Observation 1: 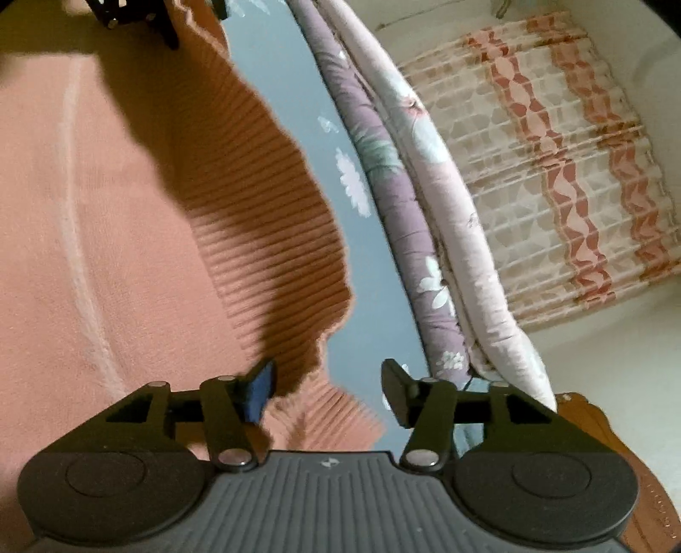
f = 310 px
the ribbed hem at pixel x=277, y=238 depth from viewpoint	15 cm
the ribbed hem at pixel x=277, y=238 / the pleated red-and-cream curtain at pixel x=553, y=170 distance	234 cm
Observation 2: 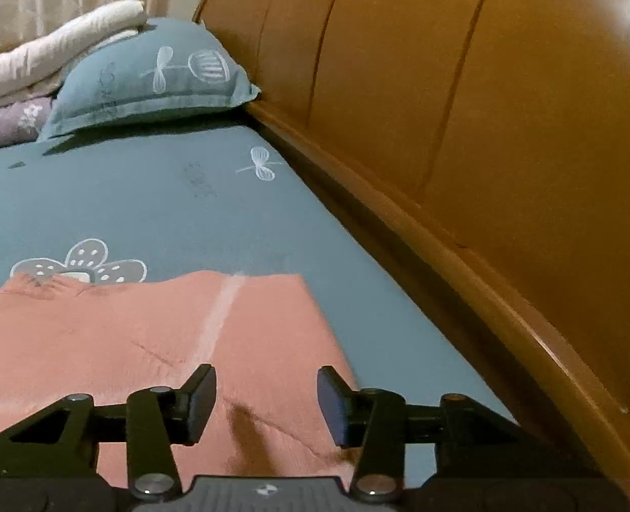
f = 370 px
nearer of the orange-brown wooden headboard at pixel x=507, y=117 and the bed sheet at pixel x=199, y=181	the orange-brown wooden headboard
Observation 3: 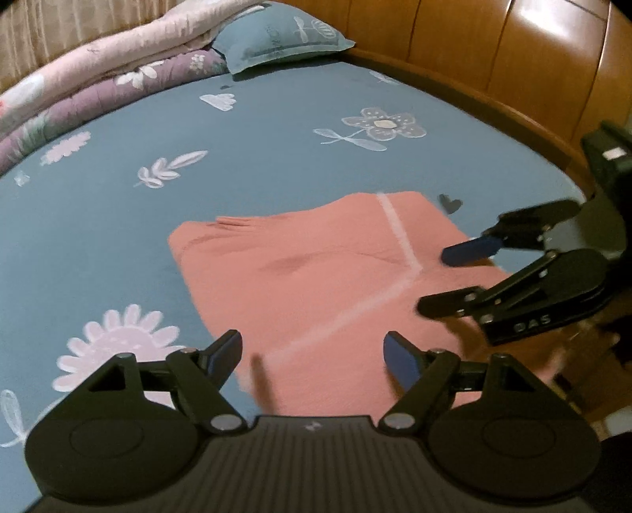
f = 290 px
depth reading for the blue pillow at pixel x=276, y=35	65 cm
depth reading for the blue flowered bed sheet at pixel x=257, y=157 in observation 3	41 cm
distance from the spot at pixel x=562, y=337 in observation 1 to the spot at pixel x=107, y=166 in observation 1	252 cm
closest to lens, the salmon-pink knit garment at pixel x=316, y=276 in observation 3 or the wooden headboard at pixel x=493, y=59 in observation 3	the salmon-pink knit garment
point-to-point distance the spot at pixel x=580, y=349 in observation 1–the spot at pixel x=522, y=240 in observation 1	89 cm
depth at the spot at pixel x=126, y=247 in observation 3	29 cm
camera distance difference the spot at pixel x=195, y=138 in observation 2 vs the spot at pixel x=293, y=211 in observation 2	19 cm
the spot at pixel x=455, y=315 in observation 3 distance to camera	17 cm
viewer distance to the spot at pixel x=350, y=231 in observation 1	45 cm
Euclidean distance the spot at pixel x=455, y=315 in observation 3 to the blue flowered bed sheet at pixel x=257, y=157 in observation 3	35 cm
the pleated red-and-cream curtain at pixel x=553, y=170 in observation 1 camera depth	167 cm
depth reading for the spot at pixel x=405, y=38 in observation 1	189 cm
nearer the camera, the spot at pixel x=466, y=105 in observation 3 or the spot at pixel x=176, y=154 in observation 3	the spot at pixel x=176, y=154 in observation 3
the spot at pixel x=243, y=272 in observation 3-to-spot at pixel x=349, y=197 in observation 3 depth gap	7 cm
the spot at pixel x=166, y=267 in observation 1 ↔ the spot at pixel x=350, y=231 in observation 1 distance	35 cm
